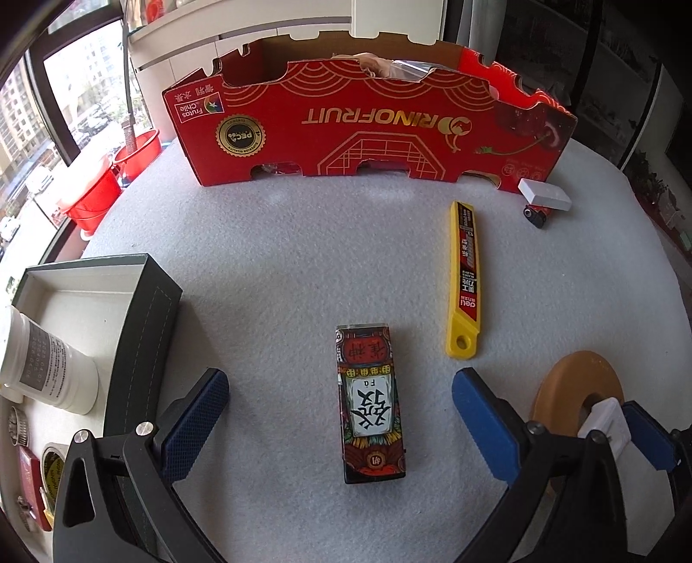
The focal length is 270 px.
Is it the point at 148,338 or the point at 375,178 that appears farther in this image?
the point at 375,178

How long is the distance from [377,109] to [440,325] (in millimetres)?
128

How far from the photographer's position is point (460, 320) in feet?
0.383

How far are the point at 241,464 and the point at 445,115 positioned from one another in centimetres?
21.6

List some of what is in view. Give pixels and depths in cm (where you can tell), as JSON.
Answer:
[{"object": "white bottle", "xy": [43, 373]}, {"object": "red RINOFRUIT carton", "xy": [372, 130], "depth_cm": 14.3}, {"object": "dark tray", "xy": [143, 329], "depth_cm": 9.5}, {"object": "white block", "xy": [544, 195], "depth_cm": 14.9}, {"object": "plug", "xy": [606, 427]}, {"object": "yellow utility knife", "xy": [465, 277], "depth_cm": 12.6}]

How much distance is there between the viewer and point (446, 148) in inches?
5.90

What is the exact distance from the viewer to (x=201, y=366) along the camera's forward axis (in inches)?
4.48

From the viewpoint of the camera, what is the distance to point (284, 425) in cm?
10.2

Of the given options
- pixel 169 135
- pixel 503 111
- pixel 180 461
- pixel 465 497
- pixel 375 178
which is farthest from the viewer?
pixel 169 135

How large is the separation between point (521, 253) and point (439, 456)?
0.134 m

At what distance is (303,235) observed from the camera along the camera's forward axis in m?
0.151

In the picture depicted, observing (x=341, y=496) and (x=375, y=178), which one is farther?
(x=375, y=178)

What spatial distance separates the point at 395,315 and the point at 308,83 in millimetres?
136

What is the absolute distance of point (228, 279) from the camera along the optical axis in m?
0.137

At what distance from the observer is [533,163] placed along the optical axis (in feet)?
0.476

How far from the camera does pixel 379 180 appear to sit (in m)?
0.176

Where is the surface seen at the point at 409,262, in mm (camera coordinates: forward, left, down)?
(141, -38, -18)

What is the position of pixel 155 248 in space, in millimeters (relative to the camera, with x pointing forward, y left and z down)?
(150, 128, -33)
